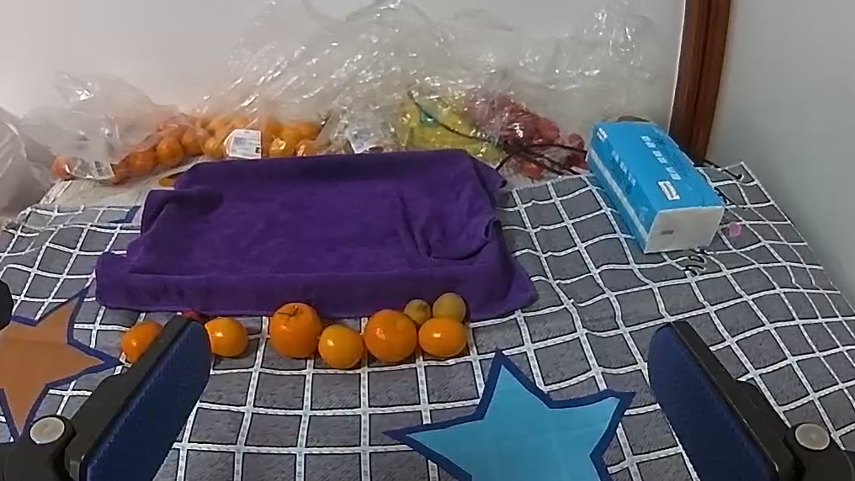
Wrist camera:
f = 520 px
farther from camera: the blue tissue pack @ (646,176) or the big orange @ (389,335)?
the blue tissue pack
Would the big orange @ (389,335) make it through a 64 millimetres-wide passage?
yes
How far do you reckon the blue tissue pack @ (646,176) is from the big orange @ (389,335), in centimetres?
Around 28.6 centimetres.
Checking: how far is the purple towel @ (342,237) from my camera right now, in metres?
It's about 0.507 metres away.
